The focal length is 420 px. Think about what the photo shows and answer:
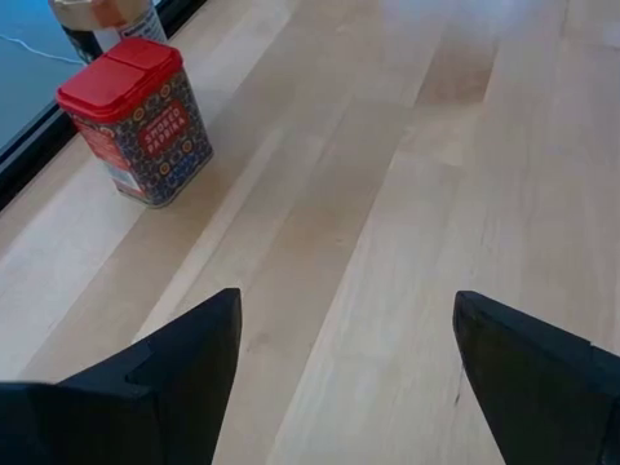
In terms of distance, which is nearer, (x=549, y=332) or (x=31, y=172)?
(x=549, y=332)

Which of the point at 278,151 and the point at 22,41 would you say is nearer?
the point at 278,151

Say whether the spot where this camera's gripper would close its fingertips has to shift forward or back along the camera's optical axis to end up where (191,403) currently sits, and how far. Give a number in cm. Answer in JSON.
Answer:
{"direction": "back", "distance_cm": 3.8}

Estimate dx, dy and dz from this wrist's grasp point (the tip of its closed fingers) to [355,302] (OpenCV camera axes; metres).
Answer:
(0.018, 0.019, 0.125)

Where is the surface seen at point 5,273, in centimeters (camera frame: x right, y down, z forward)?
(-19.3, 2.6, 25.7)

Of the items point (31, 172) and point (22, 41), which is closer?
point (31, 172)

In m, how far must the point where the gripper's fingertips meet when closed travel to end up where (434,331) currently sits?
0.13

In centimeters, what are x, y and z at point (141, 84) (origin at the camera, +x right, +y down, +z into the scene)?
(-9.2, -8.1, 22.7)

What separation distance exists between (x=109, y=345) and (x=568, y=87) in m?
0.37

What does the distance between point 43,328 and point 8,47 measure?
246.2 cm

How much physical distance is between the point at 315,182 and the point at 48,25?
2.54m

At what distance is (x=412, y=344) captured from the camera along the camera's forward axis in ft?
0.72

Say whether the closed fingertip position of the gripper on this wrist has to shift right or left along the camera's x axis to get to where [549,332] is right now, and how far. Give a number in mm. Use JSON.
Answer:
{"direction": "right", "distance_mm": 38}

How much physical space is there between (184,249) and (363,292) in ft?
0.37

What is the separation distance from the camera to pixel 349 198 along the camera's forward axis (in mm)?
275

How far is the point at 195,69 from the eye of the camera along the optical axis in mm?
365

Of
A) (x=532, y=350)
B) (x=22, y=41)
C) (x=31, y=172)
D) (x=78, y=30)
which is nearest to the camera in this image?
(x=532, y=350)

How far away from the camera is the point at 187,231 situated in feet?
0.88

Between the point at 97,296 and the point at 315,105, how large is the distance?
0.681ft

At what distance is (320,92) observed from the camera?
0.34 m

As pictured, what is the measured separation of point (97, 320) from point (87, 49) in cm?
16.8

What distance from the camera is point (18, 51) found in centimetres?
202.1

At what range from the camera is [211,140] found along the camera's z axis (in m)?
0.31

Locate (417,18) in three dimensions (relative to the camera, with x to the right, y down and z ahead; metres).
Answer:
(0.099, -0.196, 0.387)

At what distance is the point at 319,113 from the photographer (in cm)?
32.3

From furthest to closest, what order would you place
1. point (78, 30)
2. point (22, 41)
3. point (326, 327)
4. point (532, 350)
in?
point (22, 41) > point (78, 30) > point (326, 327) > point (532, 350)

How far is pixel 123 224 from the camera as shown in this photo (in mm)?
274
